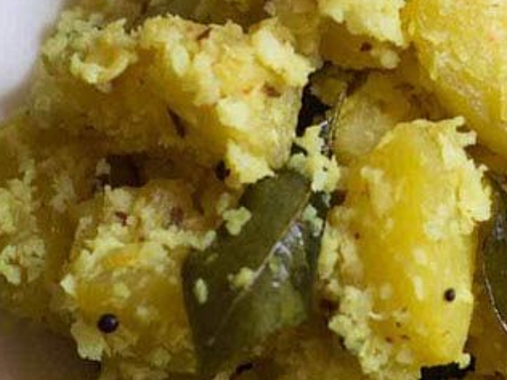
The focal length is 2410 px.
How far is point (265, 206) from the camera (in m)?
0.300
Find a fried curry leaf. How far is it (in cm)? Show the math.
Location: (259, 265)
Endpoints: (204, 374), (342, 95)
Apparent size = √((342 - 204)² + (374 - 95)²) = 311 px
Physical size ≈ 3.8 cm
Depth = focal length × physical size / apparent size = 2410 × 3.8 / 311 = 29.4 cm
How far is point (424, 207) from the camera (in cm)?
29.6
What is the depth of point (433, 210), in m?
0.296
